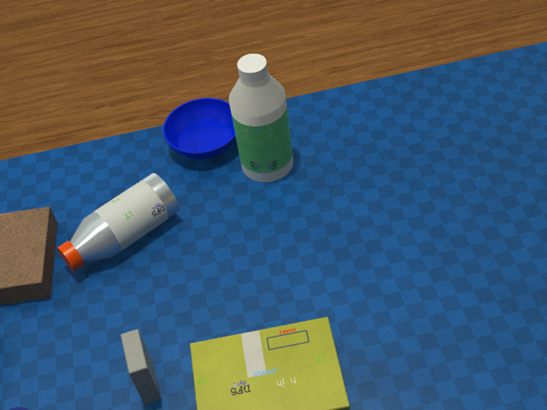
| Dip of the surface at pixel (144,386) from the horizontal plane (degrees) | 90 |
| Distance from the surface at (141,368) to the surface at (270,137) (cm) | 29 |
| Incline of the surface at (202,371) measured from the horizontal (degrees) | 0 |
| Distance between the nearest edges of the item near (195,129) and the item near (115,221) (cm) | 5 |
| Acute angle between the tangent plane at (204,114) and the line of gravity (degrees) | 37 |
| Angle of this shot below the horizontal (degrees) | 50 |
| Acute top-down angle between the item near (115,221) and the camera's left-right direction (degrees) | 40 |
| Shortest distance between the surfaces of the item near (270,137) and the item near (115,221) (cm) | 9 |
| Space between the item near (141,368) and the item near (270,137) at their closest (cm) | 25 |
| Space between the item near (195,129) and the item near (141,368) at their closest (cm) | 25 |
